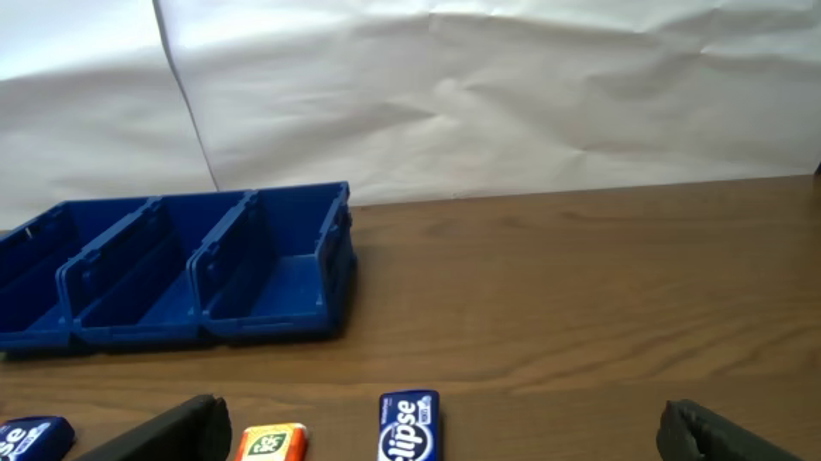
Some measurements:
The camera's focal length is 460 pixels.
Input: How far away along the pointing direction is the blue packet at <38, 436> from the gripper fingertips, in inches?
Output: Around 4.7 inches.
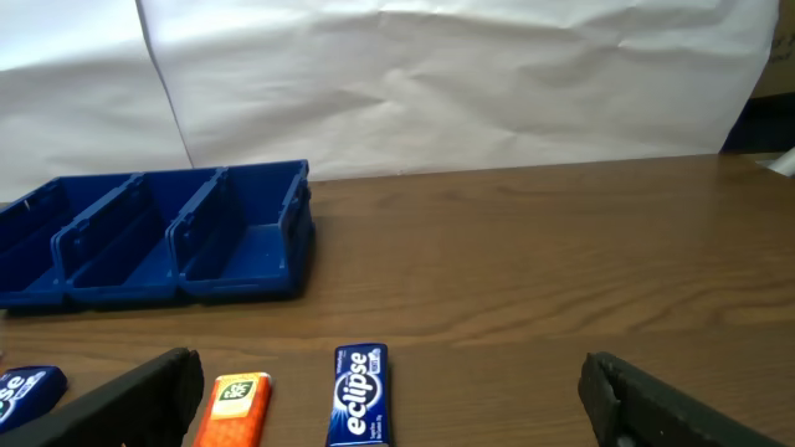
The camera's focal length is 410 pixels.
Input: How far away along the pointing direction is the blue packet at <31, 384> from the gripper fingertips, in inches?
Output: Around 4.7 inches.
